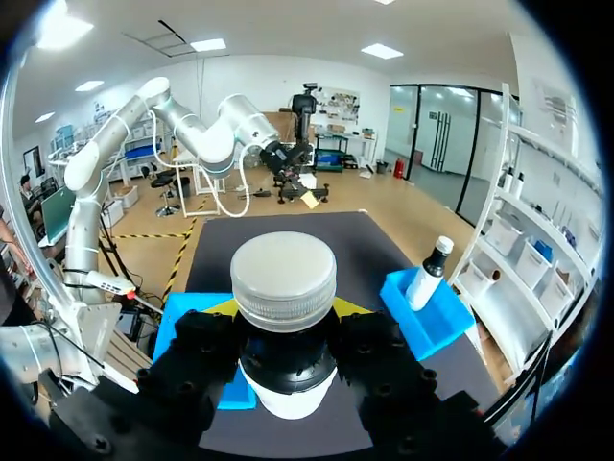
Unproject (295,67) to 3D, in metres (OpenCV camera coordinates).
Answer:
(0.012, -3.314, 3.351)

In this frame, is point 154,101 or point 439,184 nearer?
point 154,101

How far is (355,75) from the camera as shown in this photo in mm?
3600

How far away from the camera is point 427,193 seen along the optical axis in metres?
3.486

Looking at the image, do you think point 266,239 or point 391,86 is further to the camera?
point 391,86

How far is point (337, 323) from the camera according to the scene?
8.7 centimetres

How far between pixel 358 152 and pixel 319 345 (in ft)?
16.714

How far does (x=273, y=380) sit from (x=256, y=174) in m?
3.772

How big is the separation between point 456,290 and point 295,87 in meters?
4.410

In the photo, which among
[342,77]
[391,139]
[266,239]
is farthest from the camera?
[391,139]

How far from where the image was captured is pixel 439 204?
3113 mm

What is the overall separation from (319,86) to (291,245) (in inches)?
185.38

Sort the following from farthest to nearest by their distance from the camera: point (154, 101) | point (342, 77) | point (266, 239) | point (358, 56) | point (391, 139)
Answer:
point (391, 139) → point (342, 77) → point (358, 56) → point (154, 101) → point (266, 239)

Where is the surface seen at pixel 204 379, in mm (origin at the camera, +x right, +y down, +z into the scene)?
(-31, 54, 50)

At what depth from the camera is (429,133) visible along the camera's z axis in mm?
3180

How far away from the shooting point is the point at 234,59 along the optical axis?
117.78 inches

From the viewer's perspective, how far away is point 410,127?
3653 mm

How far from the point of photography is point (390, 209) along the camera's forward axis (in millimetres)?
2750

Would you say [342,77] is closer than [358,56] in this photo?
No

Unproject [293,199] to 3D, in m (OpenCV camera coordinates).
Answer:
(-0.032, -0.351, 2.811)

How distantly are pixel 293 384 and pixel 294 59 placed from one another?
477.2 centimetres

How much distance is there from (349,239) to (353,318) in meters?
0.634

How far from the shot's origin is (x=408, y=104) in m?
3.489
